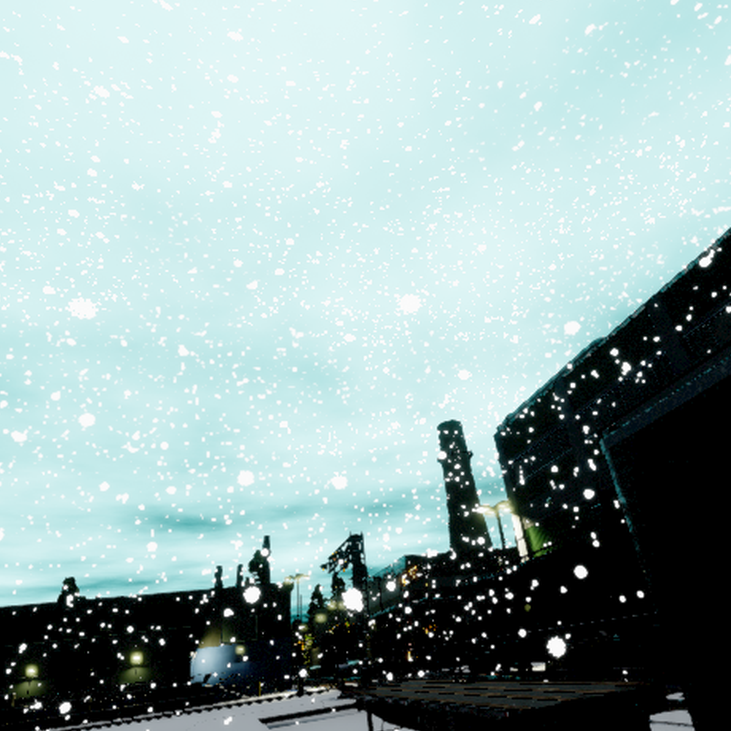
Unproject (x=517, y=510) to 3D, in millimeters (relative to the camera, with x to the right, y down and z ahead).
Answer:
(10274, 9785, 32963)

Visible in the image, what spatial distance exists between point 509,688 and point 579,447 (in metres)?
21.4

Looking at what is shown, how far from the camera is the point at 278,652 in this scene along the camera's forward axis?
56480 millimetres

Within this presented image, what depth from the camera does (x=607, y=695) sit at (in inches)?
234

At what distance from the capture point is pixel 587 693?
629cm

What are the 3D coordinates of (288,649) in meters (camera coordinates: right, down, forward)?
(-8.16, 31.54, 56.40)

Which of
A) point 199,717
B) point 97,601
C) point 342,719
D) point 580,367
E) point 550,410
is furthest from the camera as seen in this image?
point 97,601

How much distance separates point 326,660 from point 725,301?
65389mm

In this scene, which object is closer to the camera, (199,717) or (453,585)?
(199,717)

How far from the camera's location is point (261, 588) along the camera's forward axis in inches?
2302

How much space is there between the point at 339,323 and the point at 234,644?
5569 cm

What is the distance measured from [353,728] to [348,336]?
18849 millimetres

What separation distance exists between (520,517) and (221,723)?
20214 mm

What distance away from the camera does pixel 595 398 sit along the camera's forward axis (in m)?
26.6

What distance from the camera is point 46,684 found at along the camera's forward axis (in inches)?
1757

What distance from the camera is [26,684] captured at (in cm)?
4435

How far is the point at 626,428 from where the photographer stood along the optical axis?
14.6 feet

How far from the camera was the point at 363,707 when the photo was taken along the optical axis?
13.3 m

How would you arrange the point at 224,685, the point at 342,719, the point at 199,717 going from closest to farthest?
the point at 342,719, the point at 199,717, the point at 224,685

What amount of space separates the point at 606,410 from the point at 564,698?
882 inches

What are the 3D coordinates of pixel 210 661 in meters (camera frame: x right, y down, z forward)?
(-16.05, 31.59, 54.70)

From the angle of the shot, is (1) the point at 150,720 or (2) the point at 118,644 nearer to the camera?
(1) the point at 150,720

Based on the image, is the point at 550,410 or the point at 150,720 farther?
the point at 150,720
